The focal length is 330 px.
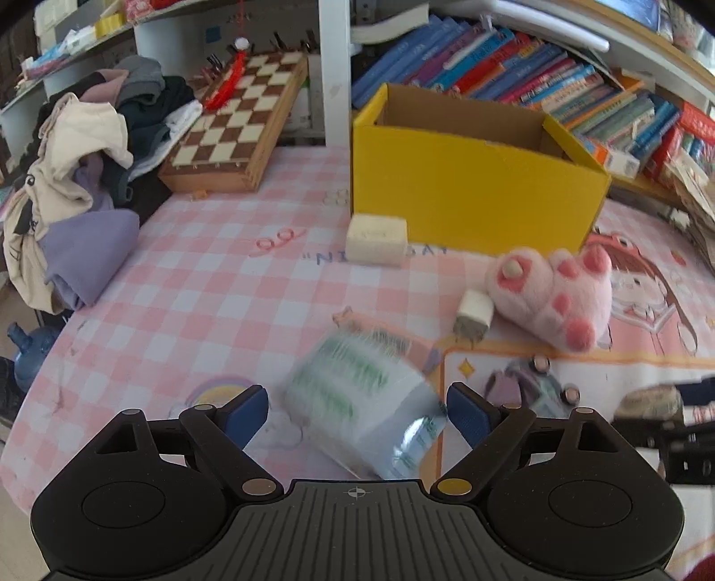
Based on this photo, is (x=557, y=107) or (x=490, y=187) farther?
(x=557, y=107)

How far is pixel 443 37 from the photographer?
15.19 inches

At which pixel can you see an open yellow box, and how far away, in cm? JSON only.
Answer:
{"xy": [469, 201], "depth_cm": 27.8}

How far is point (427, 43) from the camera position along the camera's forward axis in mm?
400

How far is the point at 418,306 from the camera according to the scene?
0.889 ft

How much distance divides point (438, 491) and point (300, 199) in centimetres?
37.1

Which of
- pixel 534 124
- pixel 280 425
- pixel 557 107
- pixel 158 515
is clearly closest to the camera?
pixel 158 515

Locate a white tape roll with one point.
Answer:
(358, 393)

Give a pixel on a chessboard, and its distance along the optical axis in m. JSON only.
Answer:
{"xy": [237, 130], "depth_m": 0.372}

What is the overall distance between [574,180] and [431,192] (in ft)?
0.441

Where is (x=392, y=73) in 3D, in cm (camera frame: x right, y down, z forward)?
(5.6, -38.9, 44.9)

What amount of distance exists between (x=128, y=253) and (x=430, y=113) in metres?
0.428

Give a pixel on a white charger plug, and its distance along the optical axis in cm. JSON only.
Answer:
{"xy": [474, 313], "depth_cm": 23.4}

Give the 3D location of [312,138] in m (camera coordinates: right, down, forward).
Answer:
(-0.084, -0.312, 0.553)

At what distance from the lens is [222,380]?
22.4 cm

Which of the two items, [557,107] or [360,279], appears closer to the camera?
[360,279]

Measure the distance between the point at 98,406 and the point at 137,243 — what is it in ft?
0.701

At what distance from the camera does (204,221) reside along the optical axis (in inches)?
13.93

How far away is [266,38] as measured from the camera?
21.98 inches

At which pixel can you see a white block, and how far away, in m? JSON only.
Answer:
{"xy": [378, 239], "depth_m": 0.285}

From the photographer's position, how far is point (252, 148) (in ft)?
1.181

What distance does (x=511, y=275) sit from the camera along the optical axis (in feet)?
0.734
